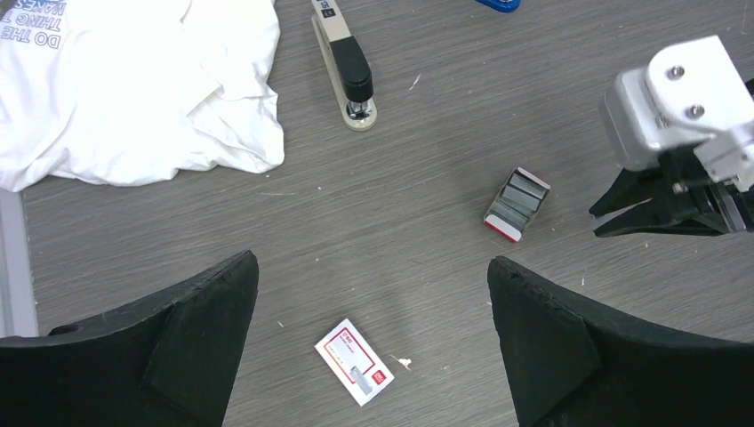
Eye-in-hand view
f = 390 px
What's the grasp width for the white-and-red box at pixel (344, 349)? My estimate is 1.5 inches.
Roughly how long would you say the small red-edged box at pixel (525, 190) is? Roughly 2.7 inches at its longest.
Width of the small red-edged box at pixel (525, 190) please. I'd put it at 1.7 inches.
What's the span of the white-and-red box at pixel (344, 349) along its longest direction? I'd guess 2.7 inches.
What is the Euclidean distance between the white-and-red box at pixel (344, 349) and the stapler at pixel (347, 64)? That's roughly 10.2 inches.
